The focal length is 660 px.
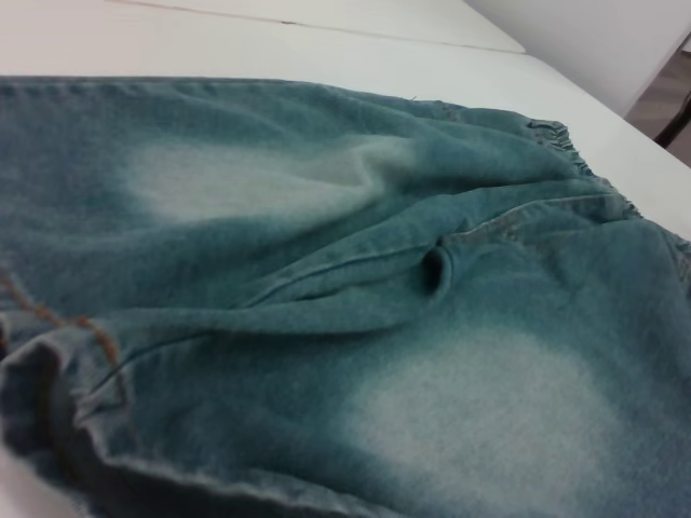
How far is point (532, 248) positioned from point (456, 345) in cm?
13.9

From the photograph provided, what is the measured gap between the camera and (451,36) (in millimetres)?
786

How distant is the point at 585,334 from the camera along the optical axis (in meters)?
0.375

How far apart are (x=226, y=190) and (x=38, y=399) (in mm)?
155

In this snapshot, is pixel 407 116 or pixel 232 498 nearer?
pixel 232 498

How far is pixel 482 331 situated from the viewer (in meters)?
0.333

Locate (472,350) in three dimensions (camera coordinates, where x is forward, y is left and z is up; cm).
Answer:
(31.8, -6.5, -4.2)

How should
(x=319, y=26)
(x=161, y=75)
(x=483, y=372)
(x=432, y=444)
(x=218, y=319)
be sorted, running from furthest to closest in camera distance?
(x=319, y=26), (x=161, y=75), (x=483, y=372), (x=432, y=444), (x=218, y=319)

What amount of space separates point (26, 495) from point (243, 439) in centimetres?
6.7

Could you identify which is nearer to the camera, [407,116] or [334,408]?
[334,408]

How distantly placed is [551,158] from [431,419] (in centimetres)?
28.1

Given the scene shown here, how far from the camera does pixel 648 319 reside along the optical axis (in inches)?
15.94

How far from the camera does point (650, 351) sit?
0.388m

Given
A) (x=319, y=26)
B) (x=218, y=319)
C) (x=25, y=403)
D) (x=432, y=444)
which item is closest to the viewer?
(x=25, y=403)

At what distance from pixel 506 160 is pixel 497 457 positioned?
24.2 cm

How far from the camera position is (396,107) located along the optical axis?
0.492 m

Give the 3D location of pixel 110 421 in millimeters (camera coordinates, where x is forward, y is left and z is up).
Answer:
(200, 69, -48)

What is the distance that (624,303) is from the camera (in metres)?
0.412

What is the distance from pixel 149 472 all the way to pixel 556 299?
271 mm

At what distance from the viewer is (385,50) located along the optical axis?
629mm

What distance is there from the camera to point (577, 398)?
0.327 metres

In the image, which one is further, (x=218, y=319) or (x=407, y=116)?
(x=407, y=116)

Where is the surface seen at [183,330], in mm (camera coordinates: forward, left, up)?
(217, 51, -23)
